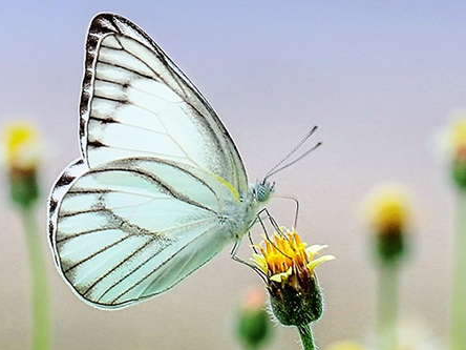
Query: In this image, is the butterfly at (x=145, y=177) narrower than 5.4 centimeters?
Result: Yes.
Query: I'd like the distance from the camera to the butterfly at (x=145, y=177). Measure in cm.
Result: 18.7
